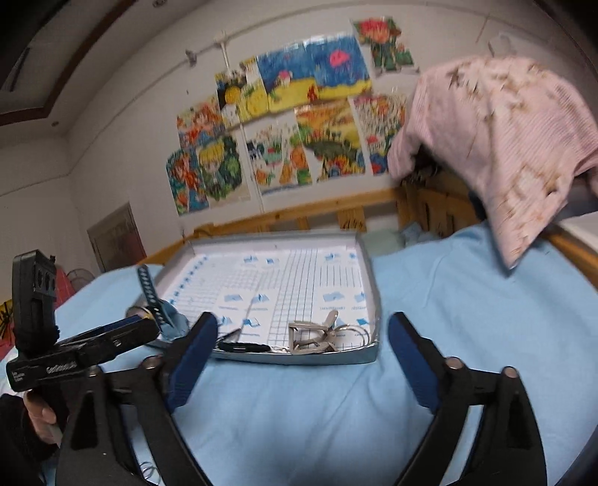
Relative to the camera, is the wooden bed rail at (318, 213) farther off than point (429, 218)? yes
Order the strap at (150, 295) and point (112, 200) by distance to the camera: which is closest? the strap at (150, 295)
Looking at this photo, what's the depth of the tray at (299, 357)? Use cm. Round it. about 21 cm
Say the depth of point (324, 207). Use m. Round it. about 1.00 m
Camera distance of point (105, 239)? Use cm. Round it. about 148 cm
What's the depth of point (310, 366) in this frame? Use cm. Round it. about 21 cm
